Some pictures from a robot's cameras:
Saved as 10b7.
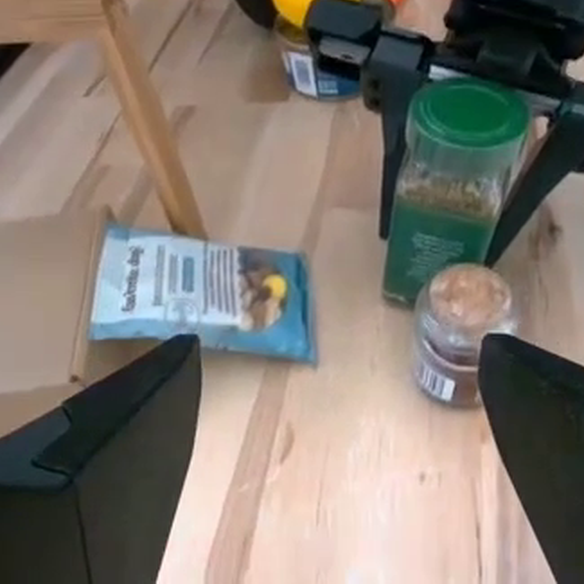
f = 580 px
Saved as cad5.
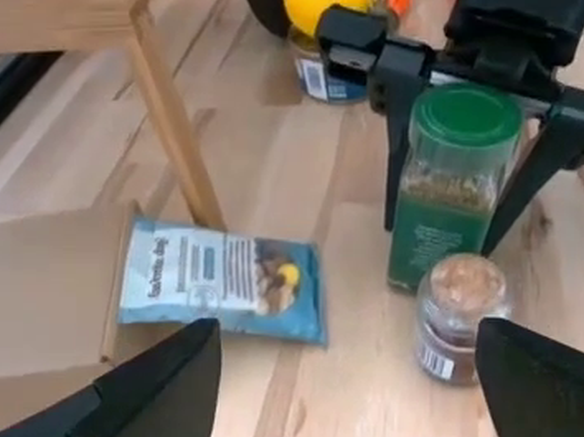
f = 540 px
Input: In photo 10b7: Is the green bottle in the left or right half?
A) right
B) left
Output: A)
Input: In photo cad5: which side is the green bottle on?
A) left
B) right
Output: B)
